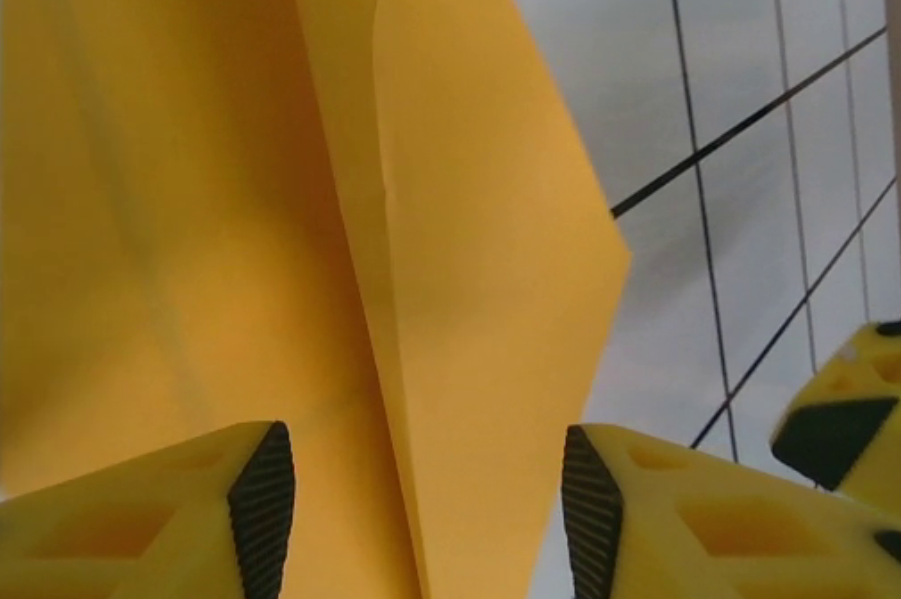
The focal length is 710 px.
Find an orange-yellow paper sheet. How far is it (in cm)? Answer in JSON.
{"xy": [300, 189], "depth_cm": 13.4}
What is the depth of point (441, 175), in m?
0.11
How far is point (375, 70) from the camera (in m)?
0.10
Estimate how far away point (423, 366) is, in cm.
11.8
